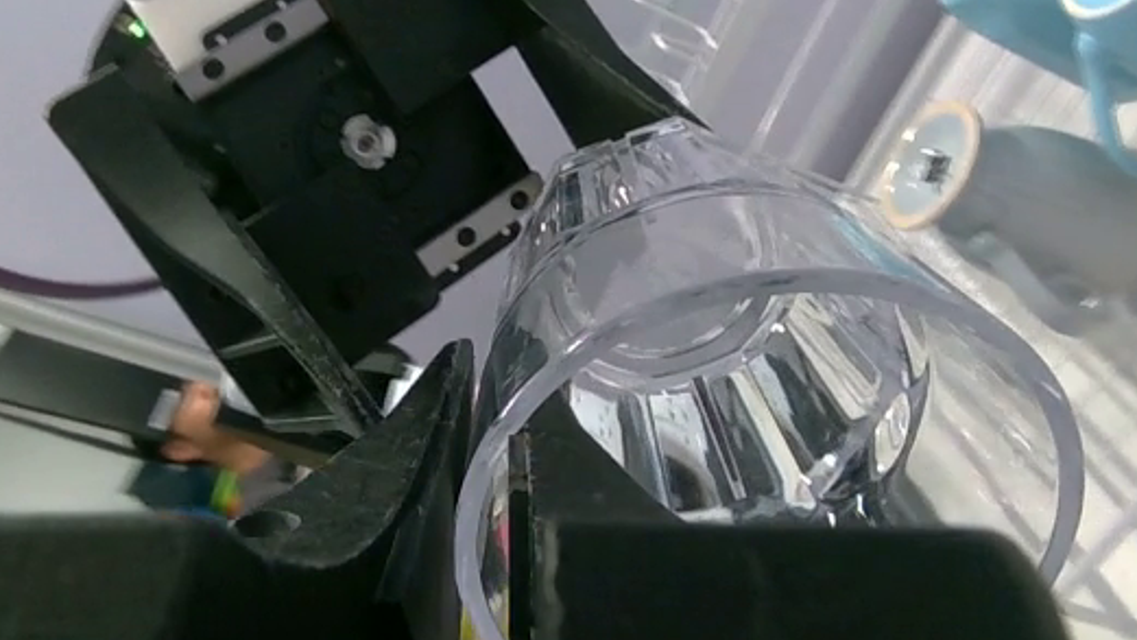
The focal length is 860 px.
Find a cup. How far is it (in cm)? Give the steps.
Position in the image: (1033, 204)
Edges: (985, 268), (1068, 134)
Size in the image = √((1068 − 985)² + (268 − 134)²) = 158 px
Physical size ≈ 7.4 cm
Distance from the camera = focal length × physical size ÷ size in the image = 860 × 7.4 ÷ 158 = 40.3 cm
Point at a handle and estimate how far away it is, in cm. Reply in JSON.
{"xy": [1096, 60], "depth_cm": 33.6}
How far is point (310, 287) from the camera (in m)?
0.239
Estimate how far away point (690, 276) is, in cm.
11.7
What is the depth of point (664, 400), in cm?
19.6
